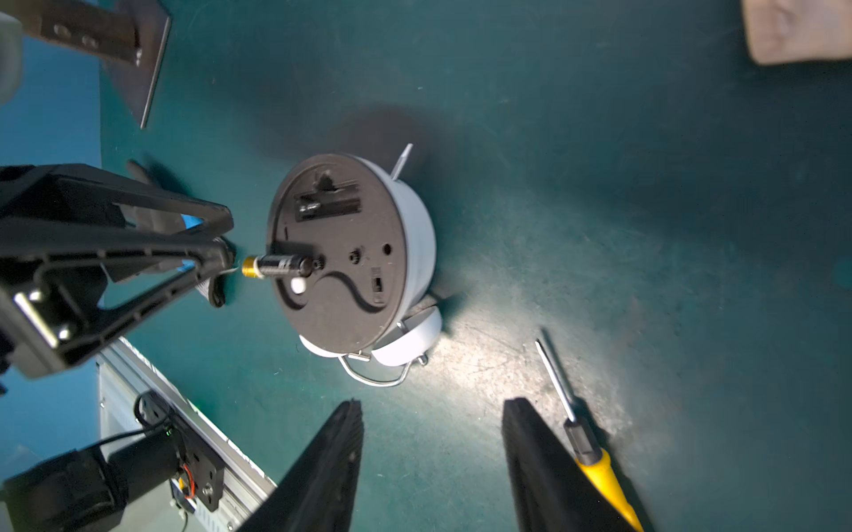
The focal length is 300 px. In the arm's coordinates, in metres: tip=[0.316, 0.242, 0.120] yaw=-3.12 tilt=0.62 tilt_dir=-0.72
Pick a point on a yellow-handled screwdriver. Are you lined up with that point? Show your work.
Yellow-handled screwdriver: pixel (593, 459)
Going straight down, the gripper lands at: (507, 327)
Gap right in the picture ≈ 0.050 m
Gap up in the picture ≈ -0.060 m
Picture right, in the arm's axes = (cos(yaw), sin(yaw)) = (cos(-3.12), sin(-3.12)) = (-1.000, -0.022)
Picture up, in the arm's axes = (-sin(yaw), cos(yaw)) = (0.022, -1.000)
Move = gap right × picture right + gap up × picture up = 0.050 × (-1.000, -0.022) + (-0.060) × (0.022, -1.000) = (-0.051, 0.059) m
Target = tip + move = (0.316, 0.242) + (-0.051, 0.059) = (0.265, 0.301) m
Length of the move = √((-0.051)² + 0.059²) = 0.078 m
Lined up (within 0.02 m)? 0.078 ≥ 0.02, so no
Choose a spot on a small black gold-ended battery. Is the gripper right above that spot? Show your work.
Small black gold-ended battery: pixel (262, 267)
Going straight down, the gripper lands at: (507, 327)
Gap right in the picture ≈ -0.151 m
Gap up in the picture ≈ 0.034 m
Picture right, in the arm's axes = (cos(yaw), sin(yaw)) = (cos(-3.12), sin(-3.12)) = (-1.000, -0.022)
Picture up, in the arm's axes = (-sin(yaw), cos(yaw)) = (0.022, -1.000)
Move = gap right × picture right + gap up × picture up = -0.151 × (-1.000, -0.022) + 0.034 × (0.022, -1.000) = (0.152, -0.031) m
Target = tip + move = (0.316, 0.242) + (0.152, -0.031) = (0.468, 0.211) m
Length of the move = √(0.152² + (-0.031)²) = 0.155 m
Lined up (within 0.02 m)? 0.155 ≥ 0.02, so no
